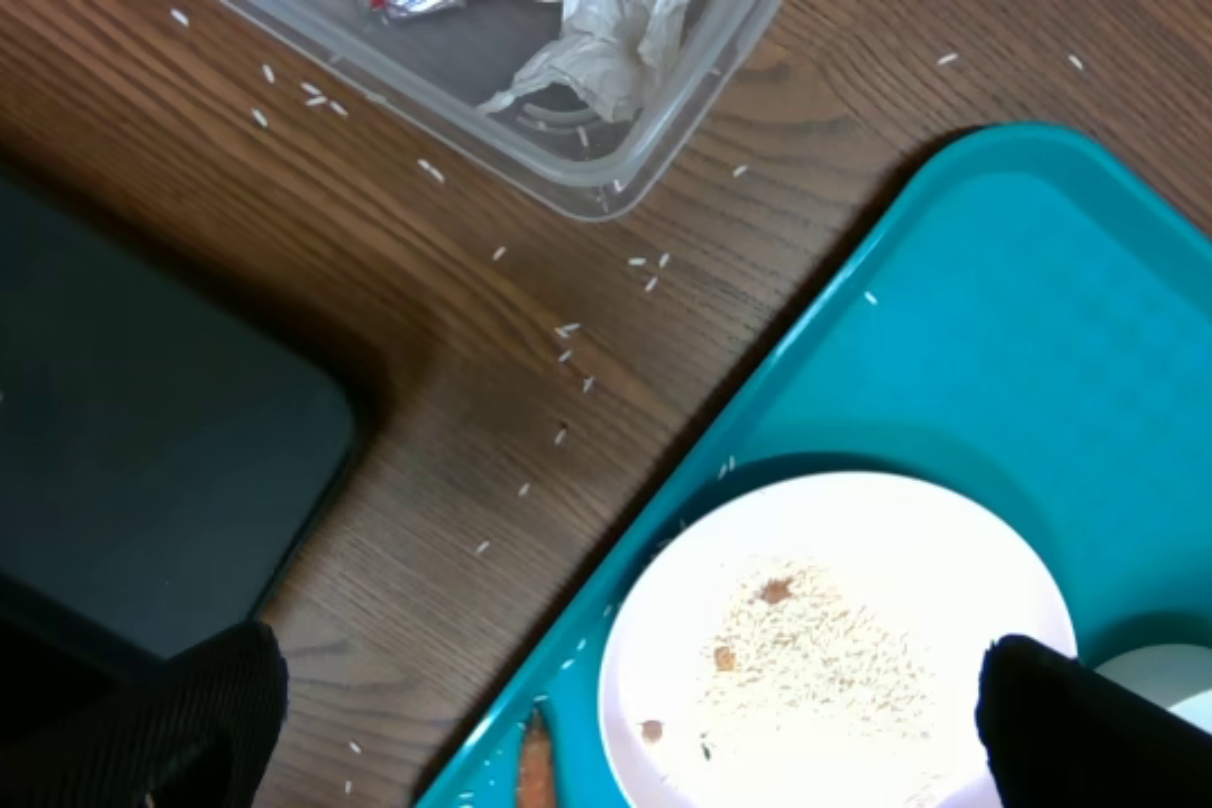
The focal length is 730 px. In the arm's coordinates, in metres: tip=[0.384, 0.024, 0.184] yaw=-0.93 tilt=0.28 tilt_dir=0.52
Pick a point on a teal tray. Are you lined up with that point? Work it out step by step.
Teal tray: at (1060, 371)
Where the gripper would land: (615, 404)
Gap right in the image ≈ 0.171 m
Gap up in the image ≈ 0.015 m
Image right, in the arm's axes = (cos(yaw), sin(yaw)) = (cos(-0.93), sin(-0.93)) = (0.598, -0.802)
Image up, in the arm's axes = (-sin(yaw), cos(yaw)) = (0.802, 0.598)
Move = gap right × image right + gap up × image up = 0.171 × (0.598, -0.802) + 0.015 × (0.802, 0.598) = (0.114, -0.128) m
Goal = tip + move = (0.384, 0.024) + (0.114, -0.128) = (0.498, -0.104) m
Distance to move = √(0.114² + (-0.128)²) = 0.171 m
Lined up (within 0.02 m)? 0.171 ≥ 0.02, so no
